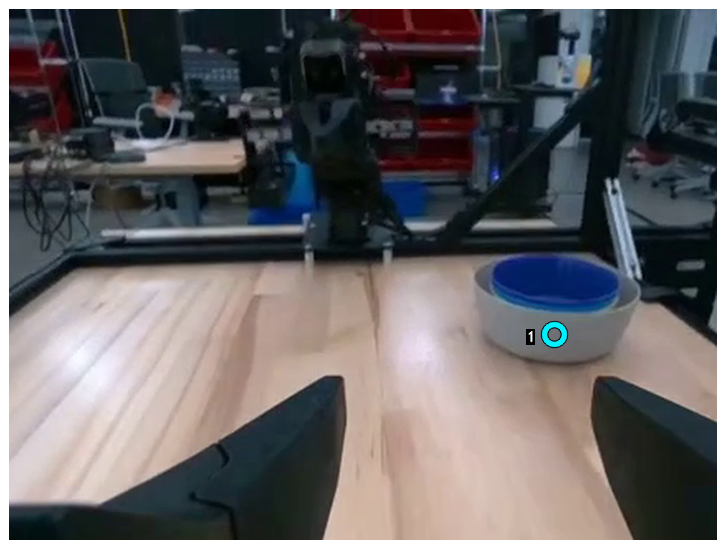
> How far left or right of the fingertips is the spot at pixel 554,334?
10.2 cm right
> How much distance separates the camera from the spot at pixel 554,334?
46.7 cm
